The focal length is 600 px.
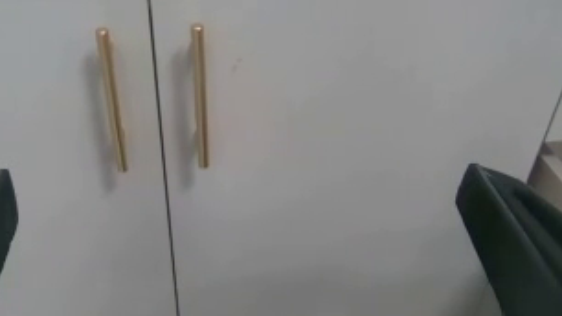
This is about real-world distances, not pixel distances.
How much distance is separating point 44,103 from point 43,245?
0.619 ft

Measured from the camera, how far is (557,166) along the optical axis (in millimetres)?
722

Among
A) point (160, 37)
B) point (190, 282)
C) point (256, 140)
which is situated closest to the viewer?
point (160, 37)

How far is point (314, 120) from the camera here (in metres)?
0.636

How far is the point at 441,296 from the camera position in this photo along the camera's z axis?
2.736ft

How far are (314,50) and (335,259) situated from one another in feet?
0.940

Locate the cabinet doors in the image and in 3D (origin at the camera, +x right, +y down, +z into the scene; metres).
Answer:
(160, 153), at (-0.128, -0.004, 0.625)

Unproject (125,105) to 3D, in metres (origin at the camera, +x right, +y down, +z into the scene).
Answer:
(-0.155, -0.051, 0.587)

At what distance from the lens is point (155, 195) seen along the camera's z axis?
65.5cm

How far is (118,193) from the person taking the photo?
0.644 m

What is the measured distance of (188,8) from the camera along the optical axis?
0.544 m

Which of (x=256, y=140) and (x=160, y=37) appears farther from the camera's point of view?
(x=256, y=140)

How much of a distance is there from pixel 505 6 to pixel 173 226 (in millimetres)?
404

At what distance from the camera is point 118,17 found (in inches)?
21.09

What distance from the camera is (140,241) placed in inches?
27.19

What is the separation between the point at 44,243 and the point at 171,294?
0.177m

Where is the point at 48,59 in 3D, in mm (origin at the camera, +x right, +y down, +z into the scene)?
(-217, -92, 544)

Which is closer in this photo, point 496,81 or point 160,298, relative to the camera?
point 496,81
